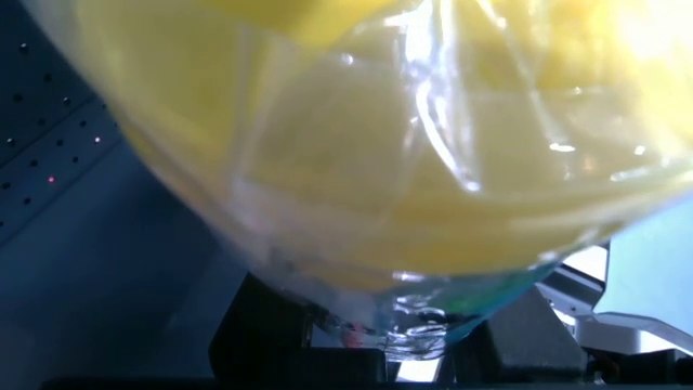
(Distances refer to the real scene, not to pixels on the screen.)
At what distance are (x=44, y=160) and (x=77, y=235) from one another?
61 mm

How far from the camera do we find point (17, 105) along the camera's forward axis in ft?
0.778

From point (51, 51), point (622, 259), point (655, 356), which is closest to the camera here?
point (51, 51)

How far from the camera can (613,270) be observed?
0.515 m

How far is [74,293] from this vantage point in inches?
10.22

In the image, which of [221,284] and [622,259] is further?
[622,259]

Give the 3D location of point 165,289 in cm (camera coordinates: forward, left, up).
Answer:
(28.0, 14.4, -7.2)

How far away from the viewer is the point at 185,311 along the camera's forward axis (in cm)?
27.5

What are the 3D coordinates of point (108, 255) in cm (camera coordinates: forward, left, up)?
(27.9, 18.8, -4.4)

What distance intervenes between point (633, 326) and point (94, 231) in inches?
23.60

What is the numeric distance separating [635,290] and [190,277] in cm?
59.1

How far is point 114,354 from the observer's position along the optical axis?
24.8 centimetres

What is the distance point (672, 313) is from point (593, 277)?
0.130 m

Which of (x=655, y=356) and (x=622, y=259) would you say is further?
(x=622, y=259)

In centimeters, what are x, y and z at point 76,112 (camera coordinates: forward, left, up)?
(27.8, 21.4, 7.0)

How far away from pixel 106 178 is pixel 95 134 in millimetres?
38

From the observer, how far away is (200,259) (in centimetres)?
29.9

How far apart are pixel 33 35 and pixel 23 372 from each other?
0.220m

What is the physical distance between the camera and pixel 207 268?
0.975ft

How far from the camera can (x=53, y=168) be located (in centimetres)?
27.4

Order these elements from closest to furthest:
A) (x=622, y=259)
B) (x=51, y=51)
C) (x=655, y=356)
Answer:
(x=51, y=51), (x=655, y=356), (x=622, y=259)

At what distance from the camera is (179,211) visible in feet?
1.026
